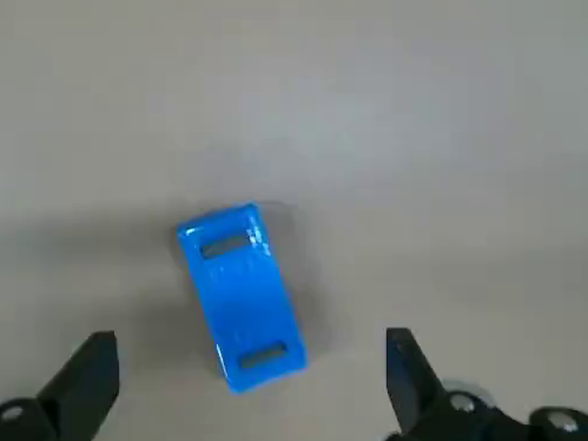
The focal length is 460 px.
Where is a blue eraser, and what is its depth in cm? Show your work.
Position in the image: (225, 245)
Edge pixels: (215, 212), (270, 379)
Size in pixels = √((270 − 215)² + (379 − 212)²) = 176 px
Actual size ≈ 11.2 cm
Distance = focal length × actual size / size in pixels = 460 × 11.2 / 176 = 29.3 cm
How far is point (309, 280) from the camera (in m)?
0.324
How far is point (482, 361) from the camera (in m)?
0.333
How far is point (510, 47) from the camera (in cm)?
33.6
